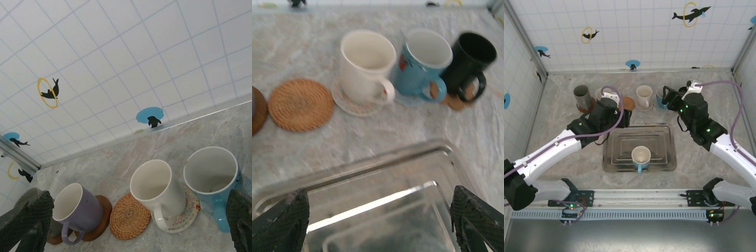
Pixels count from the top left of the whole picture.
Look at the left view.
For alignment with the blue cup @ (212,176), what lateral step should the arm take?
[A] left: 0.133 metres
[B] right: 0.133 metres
[B] right: 0.133 metres
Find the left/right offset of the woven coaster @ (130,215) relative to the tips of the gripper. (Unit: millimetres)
Left: 17 millimetres
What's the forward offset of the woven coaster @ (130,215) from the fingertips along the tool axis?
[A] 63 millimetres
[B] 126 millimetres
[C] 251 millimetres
[C] 251 millimetres
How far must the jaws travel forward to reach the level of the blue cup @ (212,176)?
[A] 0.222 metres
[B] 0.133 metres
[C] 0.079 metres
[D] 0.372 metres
[A] 0.222 metres
